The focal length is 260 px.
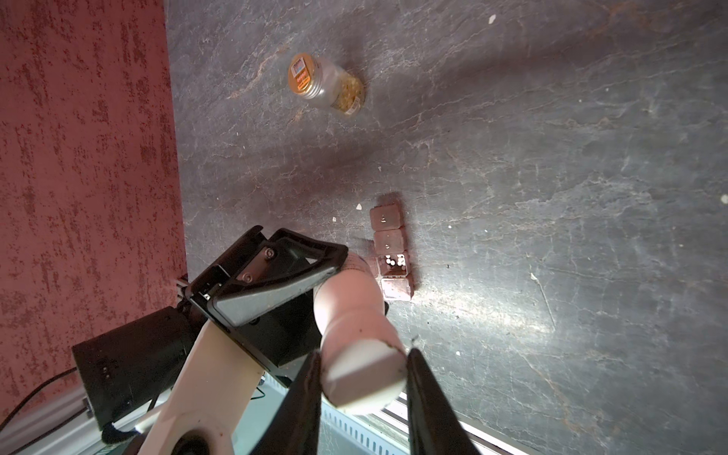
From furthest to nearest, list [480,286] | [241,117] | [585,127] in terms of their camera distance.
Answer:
[241,117] > [480,286] > [585,127]

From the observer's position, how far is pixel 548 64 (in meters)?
0.237

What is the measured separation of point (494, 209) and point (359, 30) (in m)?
0.267

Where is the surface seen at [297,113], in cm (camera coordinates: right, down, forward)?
(-9.7, -15.8, 40.0)

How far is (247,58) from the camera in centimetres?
44.1

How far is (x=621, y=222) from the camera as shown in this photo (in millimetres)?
225

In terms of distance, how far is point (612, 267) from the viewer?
23.2cm

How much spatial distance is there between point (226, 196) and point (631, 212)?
23.38 inches

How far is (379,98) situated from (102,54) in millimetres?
618

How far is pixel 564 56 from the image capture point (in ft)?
0.755

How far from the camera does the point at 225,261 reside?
0.167 meters

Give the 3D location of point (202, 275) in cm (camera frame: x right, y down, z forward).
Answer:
(-9.9, 3.2, 16.1)

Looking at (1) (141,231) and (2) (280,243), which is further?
(1) (141,231)

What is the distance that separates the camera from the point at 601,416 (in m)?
0.251

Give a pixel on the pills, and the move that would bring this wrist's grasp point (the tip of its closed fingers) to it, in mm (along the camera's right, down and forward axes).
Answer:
(393, 261), offset (43, -2, 231)

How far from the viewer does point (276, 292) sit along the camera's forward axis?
13.7 centimetres

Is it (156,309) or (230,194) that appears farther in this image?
(156,309)

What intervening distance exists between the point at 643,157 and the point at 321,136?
346 millimetres
